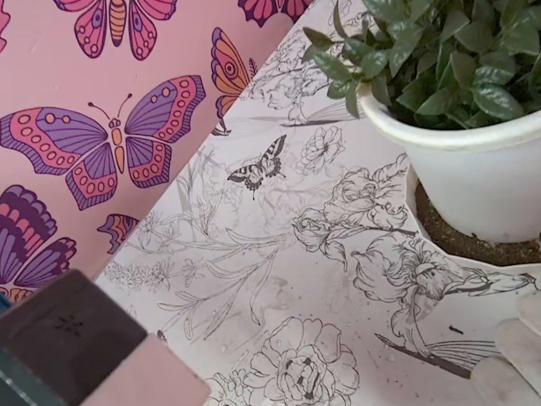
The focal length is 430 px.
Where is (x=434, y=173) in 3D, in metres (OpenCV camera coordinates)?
(0.111, -0.017, 0.308)

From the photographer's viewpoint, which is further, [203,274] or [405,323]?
[203,274]

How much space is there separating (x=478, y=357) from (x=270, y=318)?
0.190 metres

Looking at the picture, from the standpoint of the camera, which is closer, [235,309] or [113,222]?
[235,309]

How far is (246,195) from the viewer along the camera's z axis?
54.3 centimetres

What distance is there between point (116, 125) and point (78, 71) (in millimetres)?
84

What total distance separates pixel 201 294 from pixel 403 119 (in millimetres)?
299

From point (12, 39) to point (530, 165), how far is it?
0.566 meters

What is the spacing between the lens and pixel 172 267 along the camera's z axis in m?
0.546

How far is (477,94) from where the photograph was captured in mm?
246

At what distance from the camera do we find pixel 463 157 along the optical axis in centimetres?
27.0

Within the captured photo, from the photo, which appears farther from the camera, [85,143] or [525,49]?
[85,143]

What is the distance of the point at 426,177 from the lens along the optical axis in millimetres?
331

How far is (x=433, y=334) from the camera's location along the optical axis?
340mm

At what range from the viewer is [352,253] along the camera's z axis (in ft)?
1.374

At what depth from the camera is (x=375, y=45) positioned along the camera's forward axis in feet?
0.993

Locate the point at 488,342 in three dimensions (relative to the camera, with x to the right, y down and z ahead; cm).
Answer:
(16.0, 9.7, 31.8)

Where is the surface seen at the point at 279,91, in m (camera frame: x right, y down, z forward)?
(0.010, -0.137, 0.615)

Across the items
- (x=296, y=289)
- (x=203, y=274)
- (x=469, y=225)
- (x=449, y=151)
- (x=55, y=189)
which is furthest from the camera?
(x=55, y=189)

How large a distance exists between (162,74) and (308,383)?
478 millimetres

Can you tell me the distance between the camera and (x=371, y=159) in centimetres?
46.8

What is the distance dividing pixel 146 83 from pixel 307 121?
259mm

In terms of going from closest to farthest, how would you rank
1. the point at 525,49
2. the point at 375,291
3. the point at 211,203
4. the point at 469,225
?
1. the point at 525,49
2. the point at 469,225
3. the point at 375,291
4. the point at 211,203
